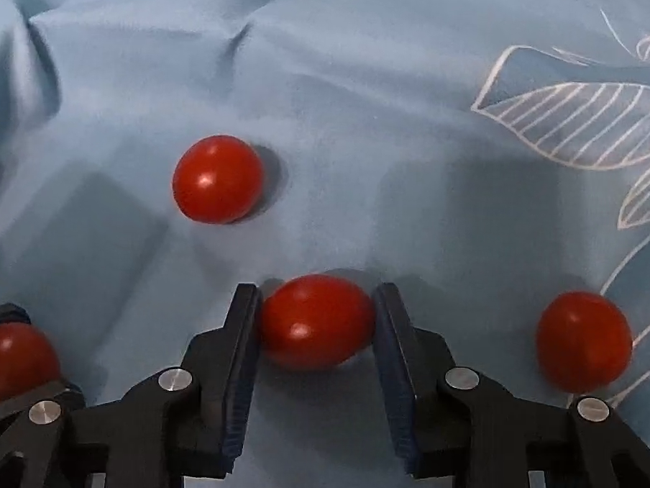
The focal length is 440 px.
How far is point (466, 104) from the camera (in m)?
0.135
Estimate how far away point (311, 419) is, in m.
0.109
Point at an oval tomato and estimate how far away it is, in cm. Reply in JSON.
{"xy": [316, 322], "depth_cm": 10.4}
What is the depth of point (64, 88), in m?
0.170
